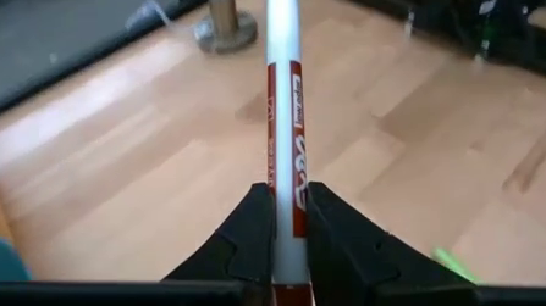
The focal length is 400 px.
**Camera-to-point <259, 120> range? Roughly is fine.**
50 cm from the camera.

**What is the direct line distance between point <95, 300> and point <495, 6>? Roughly is fine.**
About 59 cm.

**What's the length of the vector from point <487, 157> to point <227, 181>? Roughly is fine.**
roughly 28 cm

**Distance, point <155, 190> to point <436, 177>? Roughly is fine.**
Close to 30 cm.

**Work out how far point <227, 181> is from the camera's viewpoint. Roughly is fine.**
44 cm or so.

**Is point <155, 190> in front of point <95, 300>, as seen from the camera?**
no

**From the camera, how far is point <436, 177>? Roughly is fine.**
That's 43 cm.

**So how far away from us is point <487, 157> in this picture? Roughly is fine.**
It's about 44 cm away.

